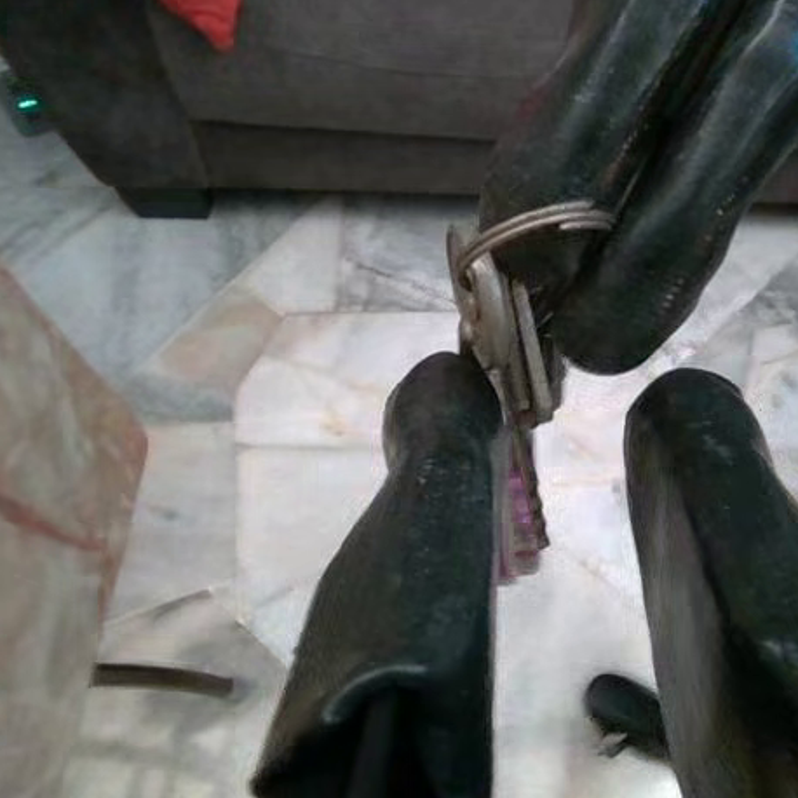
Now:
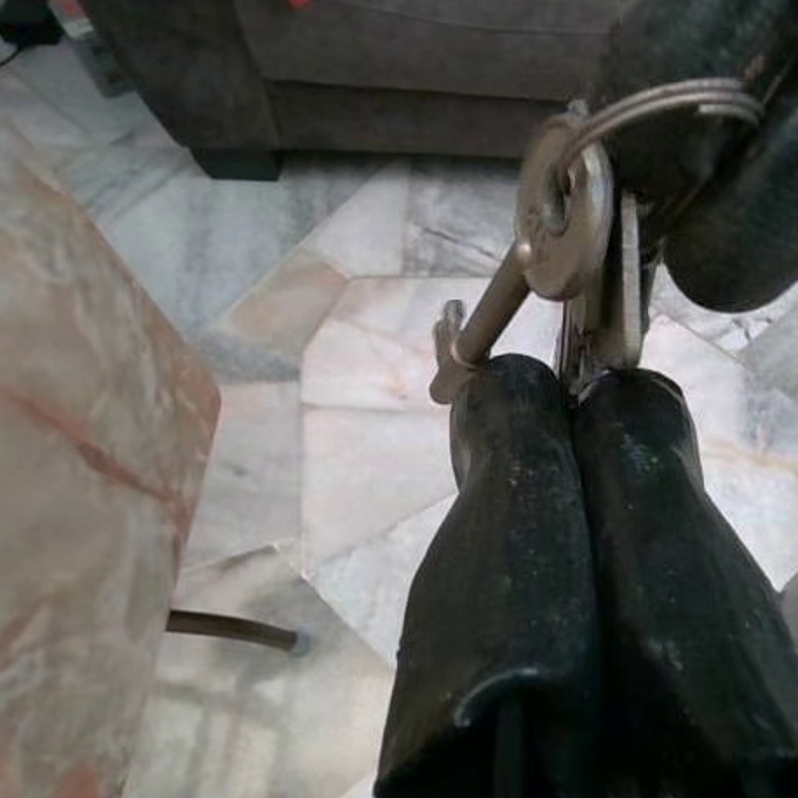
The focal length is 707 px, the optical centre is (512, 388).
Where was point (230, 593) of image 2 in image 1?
[162, 641]
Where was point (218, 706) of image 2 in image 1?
[150, 762]
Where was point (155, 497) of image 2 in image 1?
[78, 546]
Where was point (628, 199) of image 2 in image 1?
moved
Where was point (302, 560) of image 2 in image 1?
[238, 603]
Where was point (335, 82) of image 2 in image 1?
[263, 122]
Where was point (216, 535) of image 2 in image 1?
[147, 582]
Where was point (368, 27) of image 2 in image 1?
[294, 68]
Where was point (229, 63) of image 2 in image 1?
[153, 103]
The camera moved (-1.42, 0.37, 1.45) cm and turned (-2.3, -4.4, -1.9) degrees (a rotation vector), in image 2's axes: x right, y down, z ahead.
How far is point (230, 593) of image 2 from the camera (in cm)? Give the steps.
In image 1: (162, 641)
Lens distortion: small
Without the rotation = (162, 641) rotated by (2.3, 4.4, 1.9) degrees = (224, 591)
Shift in x = 224 - 230 = -6 px, too small to triangulate
Depth ≈ 83.9 cm
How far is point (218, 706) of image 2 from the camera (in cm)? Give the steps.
In image 1: (150, 762)
Lens distortion: small
Without the rotation = (150, 762) rotated by (2.3, 4.4, 1.9) degrees = (211, 704)
Shift in x = 211 - 218 = -7 px, too small to triangulate
Depth ≈ 78.0 cm
